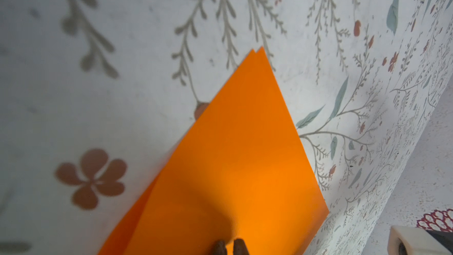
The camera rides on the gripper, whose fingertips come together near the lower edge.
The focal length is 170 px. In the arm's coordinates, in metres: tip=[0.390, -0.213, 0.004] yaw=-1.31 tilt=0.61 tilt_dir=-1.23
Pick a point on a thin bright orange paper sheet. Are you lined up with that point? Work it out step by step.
Thin bright orange paper sheet: at (235, 186)
Spot straight below the gripper: (225, 243)
Offset right in the image: about 0.005 m
Offset up in the image: about 0.035 m
Image right, in the arm's axes = (cos(yaw), sin(yaw)) = (cos(-1.31), sin(-1.31)) = (0.258, -0.966)
Image up, in the arm's axes = (-sin(yaw), cos(yaw)) = (0.966, 0.258)
Move = offset right * image right + offset up * image up = 0.005 * (0.258, -0.966) + 0.035 * (0.966, 0.258) = (0.035, 0.004) m
New position = tip + move = (0.390, -0.213) + (0.035, 0.004) = (0.425, -0.209) m
Length of the move = sqrt(0.035^2 + 0.004^2) = 0.035 m
Lined up (within 0.02 m)? 0.035 >= 0.02, so no
